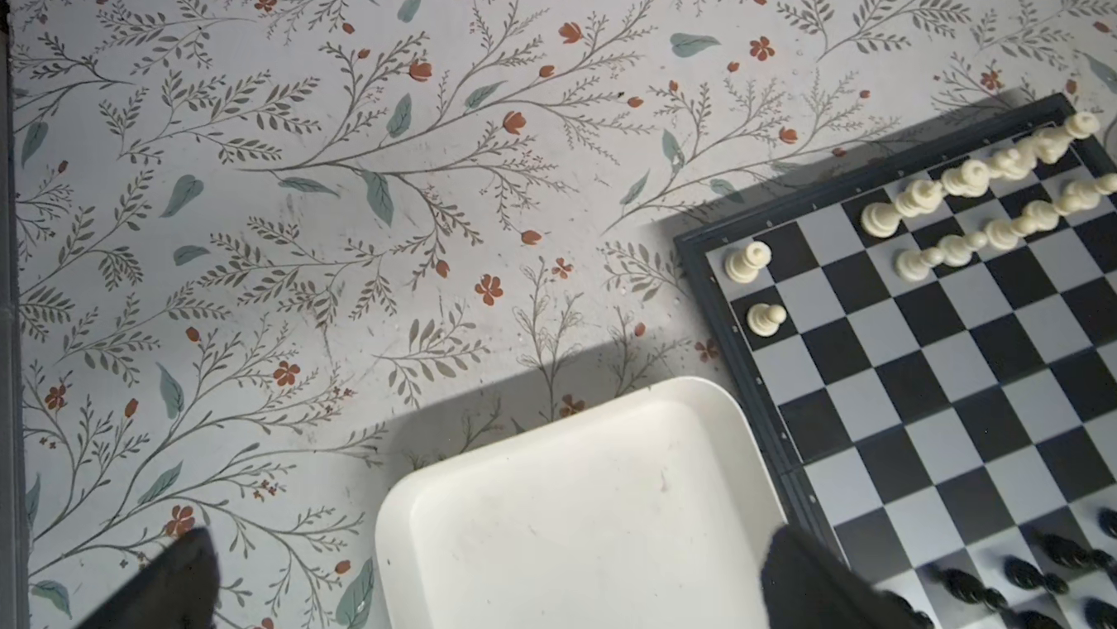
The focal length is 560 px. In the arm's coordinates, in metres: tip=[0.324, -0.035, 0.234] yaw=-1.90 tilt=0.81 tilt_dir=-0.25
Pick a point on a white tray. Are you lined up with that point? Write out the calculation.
White tray: at (553, 560)
Spot straight below the gripper: (518, 485)
Offset right in the picture ≈ 0.018 m
Offset up in the picture ≈ -0.034 m
Picture right, in the arm's axes = (cos(yaw), sin(yaw)) = (cos(-1.90), sin(-1.90)) = (-0.323, -0.946)
Picture up, in the arm's axes = (-sin(yaw), cos(yaw)) = (0.946, -0.323)
Move = offset right × picture right + offset up × picture up = 0.018 × (-0.323, -0.946) + (-0.034) × (0.946, -0.323) = (-0.038, -0.006) m
Target = tip + move = (0.324, -0.035) + (-0.038, -0.006) = (0.286, -0.041) m
Distance to move = √((-0.038)² + (-0.006)²) = 0.038 m
Lined up (within 0.02 m)? 0.038 ≥ 0.02, so no
